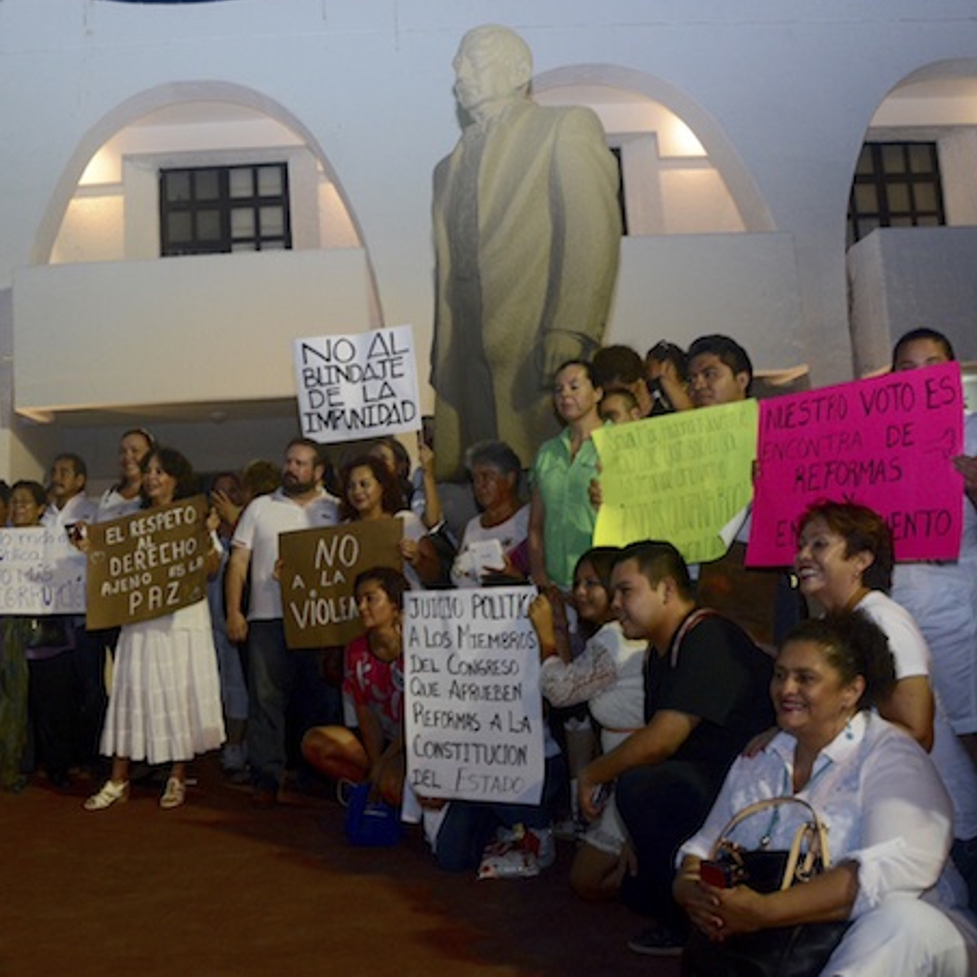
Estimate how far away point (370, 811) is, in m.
5.25
